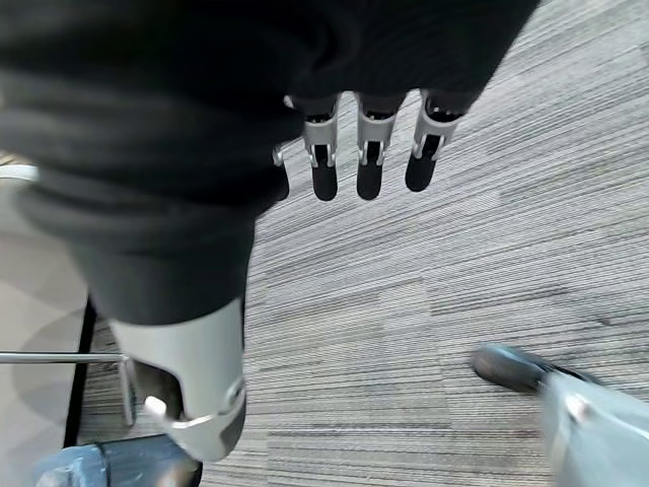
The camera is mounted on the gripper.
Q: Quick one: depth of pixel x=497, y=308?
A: Somewhere near 57.0 centimetres.
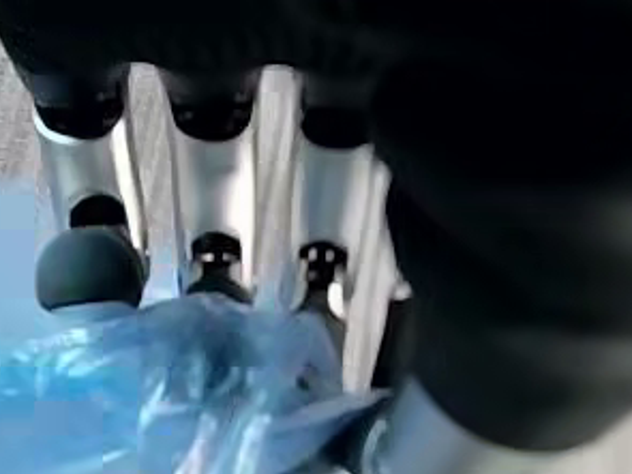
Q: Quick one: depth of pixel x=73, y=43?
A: Somewhere near 9.7 centimetres.
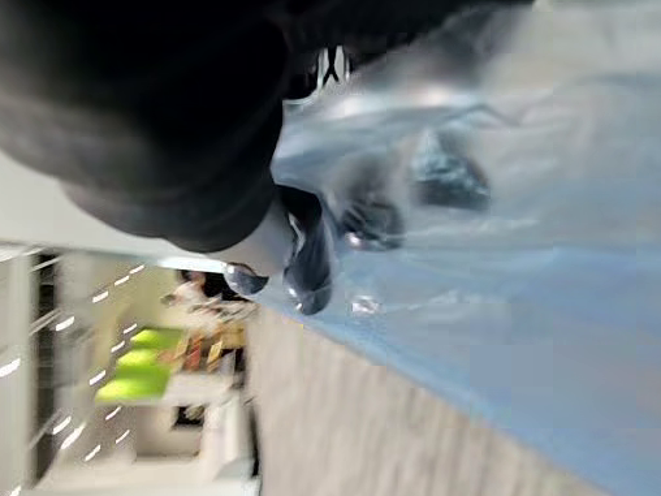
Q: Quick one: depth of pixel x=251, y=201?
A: Somewhere near 6.7 centimetres.
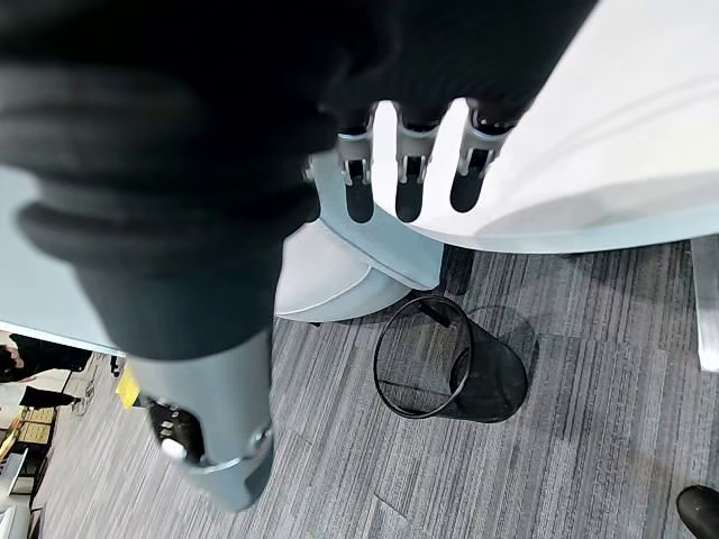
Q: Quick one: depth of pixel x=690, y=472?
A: Somewhere near 51.4 centimetres.
